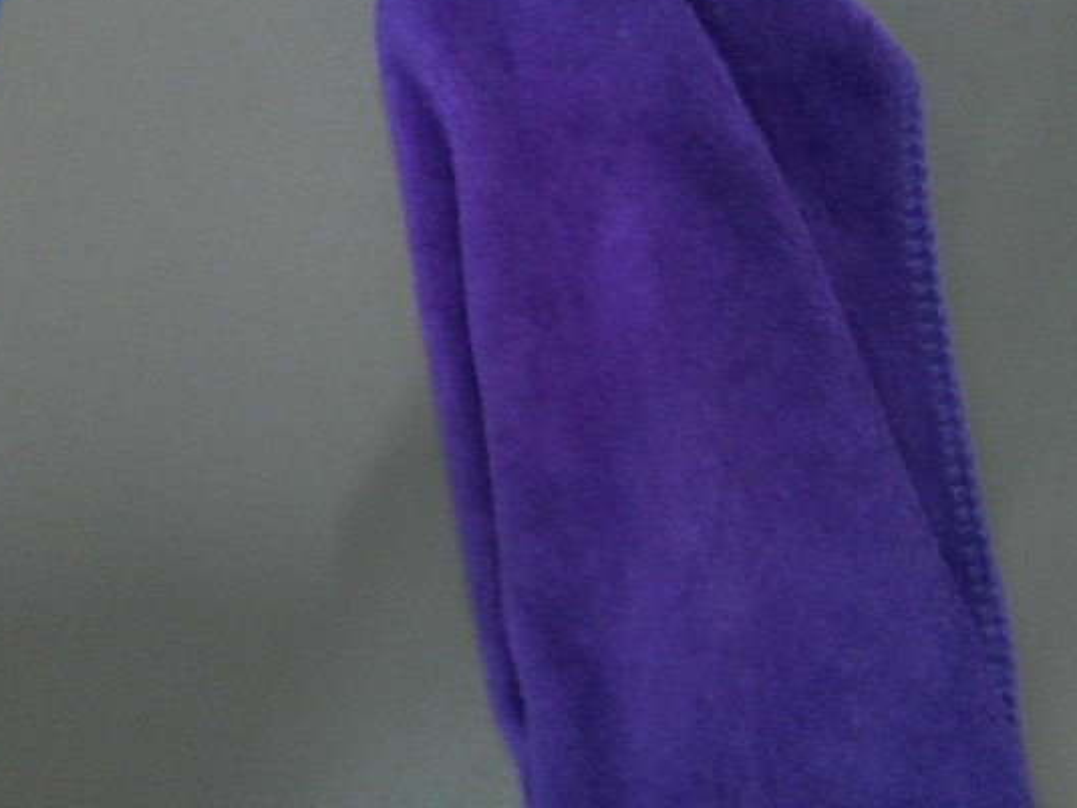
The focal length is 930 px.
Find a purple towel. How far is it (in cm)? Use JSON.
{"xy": [737, 597], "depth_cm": 17.0}
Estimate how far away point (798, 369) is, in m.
0.175
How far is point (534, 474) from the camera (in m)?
0.172
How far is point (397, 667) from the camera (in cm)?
18.7
